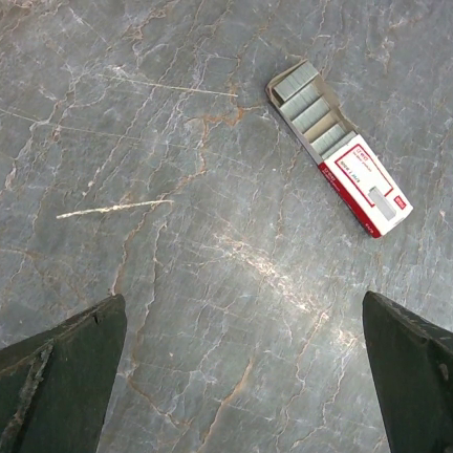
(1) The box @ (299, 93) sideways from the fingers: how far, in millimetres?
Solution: Right: 40 millimetres.
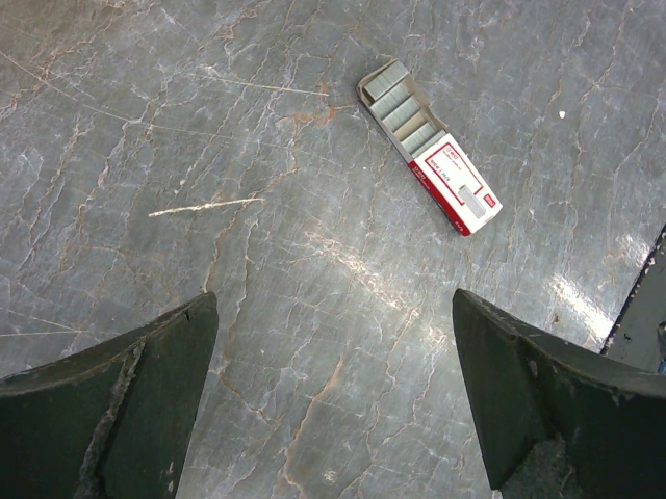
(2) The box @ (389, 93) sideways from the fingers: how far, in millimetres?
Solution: Right: 40 millimetres.
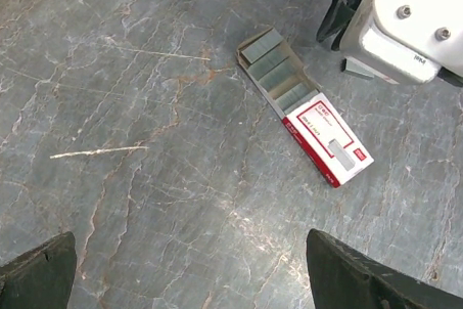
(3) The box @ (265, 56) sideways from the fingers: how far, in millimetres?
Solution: Right: 61 millimetres.
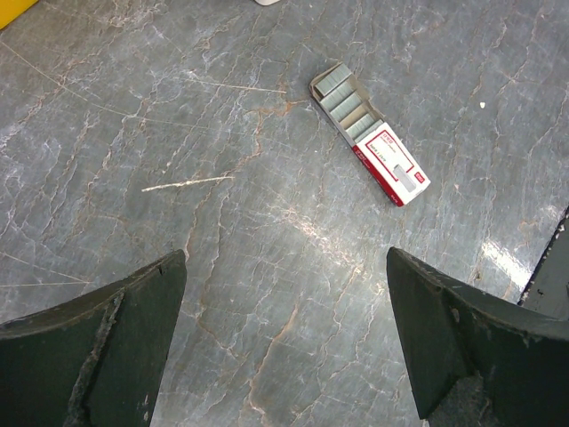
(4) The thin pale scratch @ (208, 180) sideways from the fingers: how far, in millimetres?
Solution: Left: 61 millimetres.
